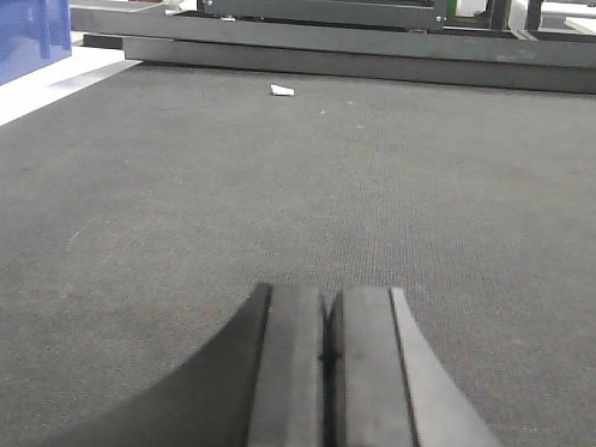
How much more distant from the viewpoint is the small white scrap at x=282, y=90 than point x=533, y=363 (centimetres)? Leave out the unit.
53.6

What is the distance between the camera and the blue bin at x=1, y=29 (centimetres)? Leave out the unit.
85.2

Check which of the dark mat at x=426, y=179 and point x=423, y=233 is farther from the camera.
dark mat at x=426, y=179

Check whether the distance from the camera to point x=595, y=228 exceeds 25 centimetres.
yes

i need the depth for point x=379, y=233
Answer in centimetres. Leave out the unit.
47.0

